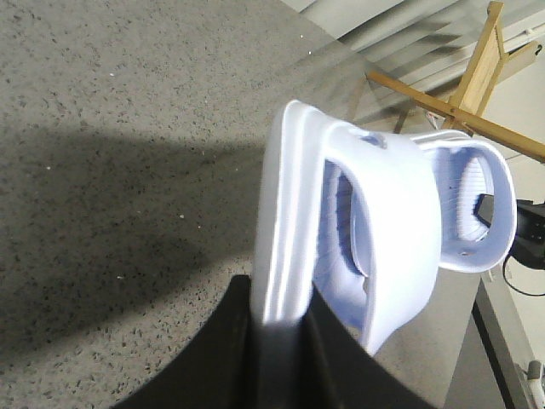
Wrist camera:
Is pixel (148,376) nearer to the point the photo was taken from than pixel (205,48)? Reply YES or NO. YES
Is pixel (114,192) nearer to the point the photo was taken from than pixel (251,310)? Reply YES or NO. NO
Is pixel (75,130) nearer to the point the photo was taken from than pixel (310,185)? Reply YES or NO. NO
Now find how far pixel (310,185) is from pixel (75,130). Give it in metres. Roughly is fine. 0.19
